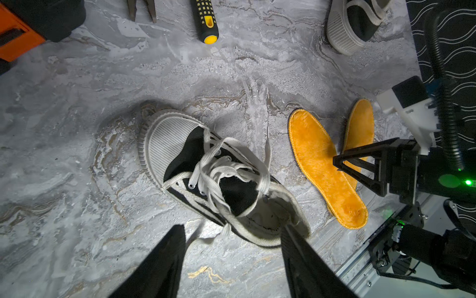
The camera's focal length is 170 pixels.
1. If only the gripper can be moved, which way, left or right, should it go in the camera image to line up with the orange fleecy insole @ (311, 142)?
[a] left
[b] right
b
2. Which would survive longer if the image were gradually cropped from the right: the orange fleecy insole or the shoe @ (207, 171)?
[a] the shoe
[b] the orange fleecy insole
a
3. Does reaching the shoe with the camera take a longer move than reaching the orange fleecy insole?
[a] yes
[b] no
b
